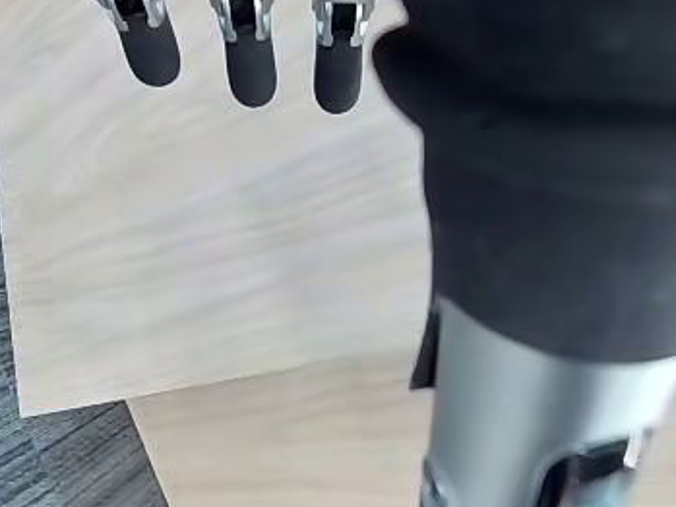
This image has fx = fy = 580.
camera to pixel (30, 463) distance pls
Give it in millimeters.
Approximately 636 millimeters
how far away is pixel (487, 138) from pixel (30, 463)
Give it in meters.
Approximately 0.720 meters
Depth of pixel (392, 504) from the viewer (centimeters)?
Approximately 54.8 centimeters
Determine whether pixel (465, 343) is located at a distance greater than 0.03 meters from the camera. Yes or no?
Yes
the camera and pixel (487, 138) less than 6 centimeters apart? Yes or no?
Yes
